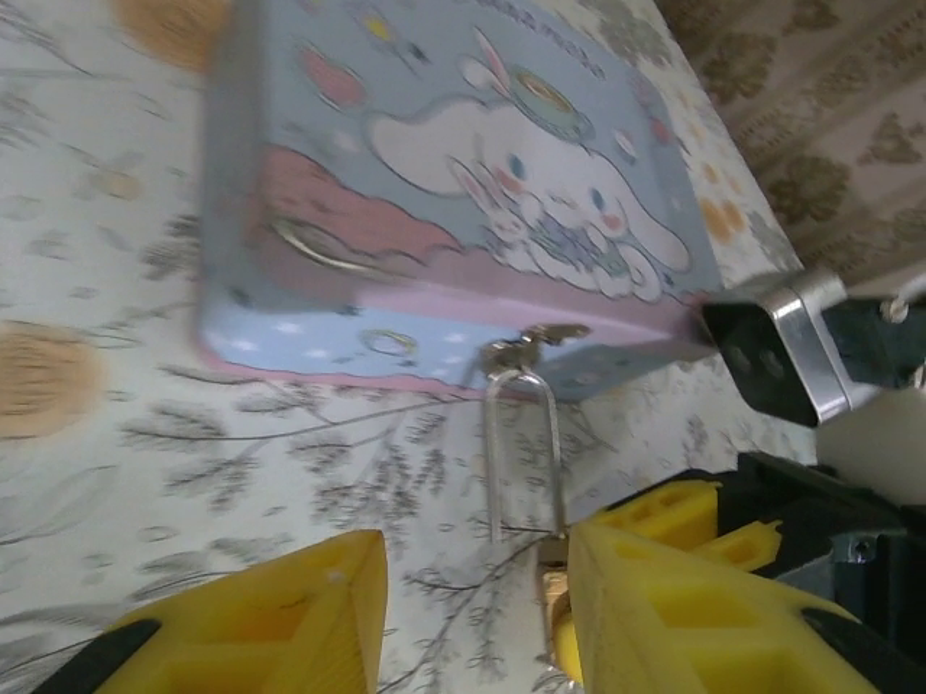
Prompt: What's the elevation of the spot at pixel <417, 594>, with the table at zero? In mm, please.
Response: 0mm

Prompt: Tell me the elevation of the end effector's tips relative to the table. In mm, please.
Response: 84mm

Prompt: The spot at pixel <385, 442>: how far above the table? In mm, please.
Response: 0mm

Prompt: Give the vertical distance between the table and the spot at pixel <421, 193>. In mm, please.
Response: 74mm

